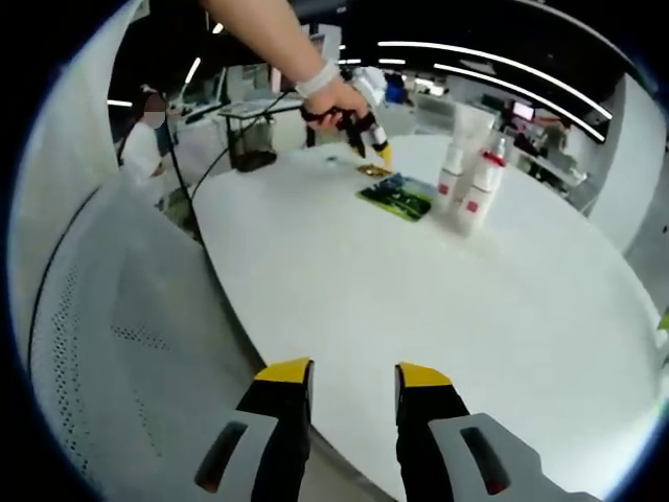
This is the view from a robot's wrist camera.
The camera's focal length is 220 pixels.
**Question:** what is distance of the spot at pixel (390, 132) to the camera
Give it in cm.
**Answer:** 241.5 cm

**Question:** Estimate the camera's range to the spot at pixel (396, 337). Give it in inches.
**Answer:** 7.3 in

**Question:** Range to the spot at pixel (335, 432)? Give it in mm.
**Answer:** 127 mm

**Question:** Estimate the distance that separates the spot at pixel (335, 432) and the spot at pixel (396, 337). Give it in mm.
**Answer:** 98 mm

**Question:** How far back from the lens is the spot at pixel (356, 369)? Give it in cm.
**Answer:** 16.4 cm

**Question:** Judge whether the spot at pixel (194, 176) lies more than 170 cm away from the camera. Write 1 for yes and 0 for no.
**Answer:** 0

